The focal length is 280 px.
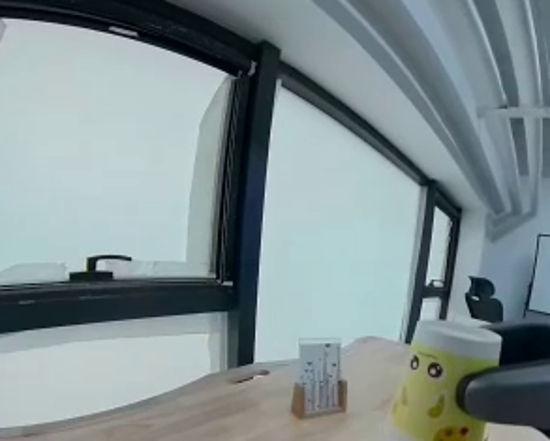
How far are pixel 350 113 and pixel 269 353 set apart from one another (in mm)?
1171

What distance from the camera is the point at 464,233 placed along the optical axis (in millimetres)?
2565

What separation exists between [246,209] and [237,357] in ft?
1.630

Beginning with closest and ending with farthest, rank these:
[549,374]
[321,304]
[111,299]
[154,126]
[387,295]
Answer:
[549,374] < [111,299] < [154,126] < [321,304] < [387,295]

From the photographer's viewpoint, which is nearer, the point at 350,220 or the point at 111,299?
the point at 111,299

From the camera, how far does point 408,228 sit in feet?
6.481

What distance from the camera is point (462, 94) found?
4.476ft

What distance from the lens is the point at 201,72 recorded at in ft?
3.196

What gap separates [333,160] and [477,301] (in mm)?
1894

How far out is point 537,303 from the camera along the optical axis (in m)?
2.254

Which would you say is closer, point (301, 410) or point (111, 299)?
point (301, 410)

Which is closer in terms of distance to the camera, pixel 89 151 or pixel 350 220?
pixel 89 151

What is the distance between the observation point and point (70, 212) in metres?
0.708

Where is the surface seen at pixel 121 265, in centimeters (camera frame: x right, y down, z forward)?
(-44.2, 10.5, 77.1)

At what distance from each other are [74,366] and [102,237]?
0.366 metres

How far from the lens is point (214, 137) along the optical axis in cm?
100.5

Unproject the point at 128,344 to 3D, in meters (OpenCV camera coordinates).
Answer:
(-0.437, 0.330, 0.725)

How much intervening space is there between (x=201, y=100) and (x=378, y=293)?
4.603 feet

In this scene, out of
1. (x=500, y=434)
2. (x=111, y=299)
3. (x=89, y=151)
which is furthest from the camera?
(x=89, y=151)

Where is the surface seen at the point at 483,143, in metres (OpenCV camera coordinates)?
(1.355, -0.615, 1.725)

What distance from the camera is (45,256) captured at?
2.146 ft

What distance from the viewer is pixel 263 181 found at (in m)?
0.994

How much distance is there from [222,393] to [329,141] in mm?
1191
